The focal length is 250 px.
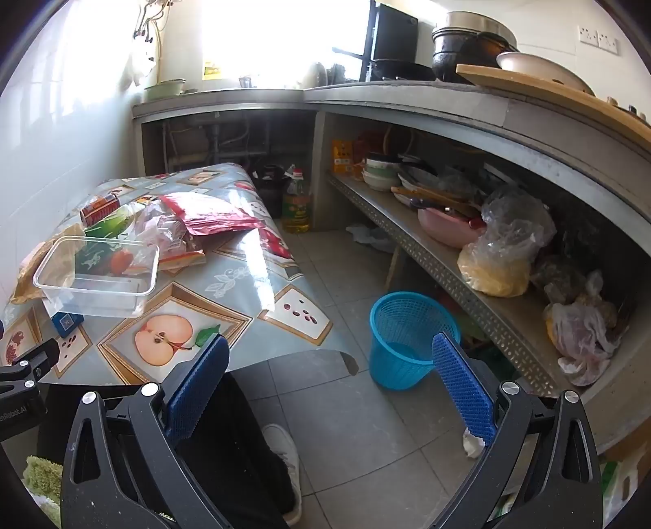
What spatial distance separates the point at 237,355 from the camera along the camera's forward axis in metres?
0.197

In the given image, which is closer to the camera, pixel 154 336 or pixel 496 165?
pixel 154 336

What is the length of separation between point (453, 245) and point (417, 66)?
2.322ft

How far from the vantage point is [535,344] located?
0.369 meters

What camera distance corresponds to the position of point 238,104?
1.003m

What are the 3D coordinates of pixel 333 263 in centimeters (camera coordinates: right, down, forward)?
(0.3, -1.9, 114.3)

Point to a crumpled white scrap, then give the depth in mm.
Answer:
(474, 444), 464 mm

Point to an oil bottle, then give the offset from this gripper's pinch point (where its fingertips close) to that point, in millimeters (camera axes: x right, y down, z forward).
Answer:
(297, 204), offset (-179, -362, 1116)

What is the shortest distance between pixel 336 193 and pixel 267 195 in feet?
1.253

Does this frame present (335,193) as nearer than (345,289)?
No

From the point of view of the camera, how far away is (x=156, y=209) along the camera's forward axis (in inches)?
12.16

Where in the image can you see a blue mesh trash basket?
(407,338)

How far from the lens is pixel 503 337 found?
420 mm

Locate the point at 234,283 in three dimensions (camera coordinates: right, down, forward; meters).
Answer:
(-0.111, 0.019, 0.269)

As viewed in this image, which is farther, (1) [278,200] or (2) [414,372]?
(1) [278,200]

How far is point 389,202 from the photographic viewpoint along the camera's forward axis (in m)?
0.864

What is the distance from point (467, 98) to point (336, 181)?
2.635 feet

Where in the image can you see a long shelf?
(448, 269)

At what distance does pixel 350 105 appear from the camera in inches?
27.78

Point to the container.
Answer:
(98,277)

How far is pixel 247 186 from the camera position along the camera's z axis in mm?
561

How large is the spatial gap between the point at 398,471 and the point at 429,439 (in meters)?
0.130
